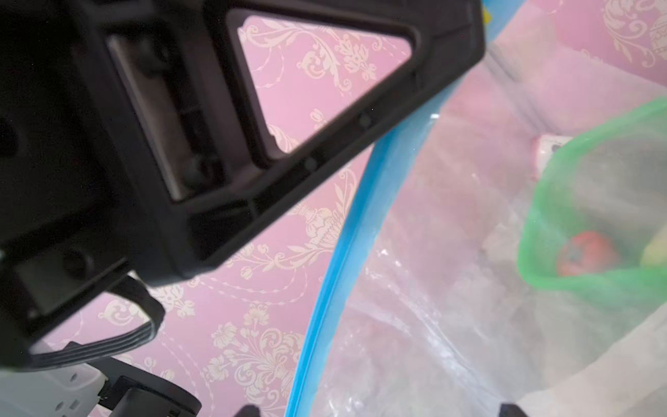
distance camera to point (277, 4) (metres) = 0.078
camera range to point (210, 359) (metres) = 0.703
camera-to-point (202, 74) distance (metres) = 0.077
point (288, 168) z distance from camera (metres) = 0.079
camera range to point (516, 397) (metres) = 0.404
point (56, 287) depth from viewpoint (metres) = 0.067
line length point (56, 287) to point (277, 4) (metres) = 0.066
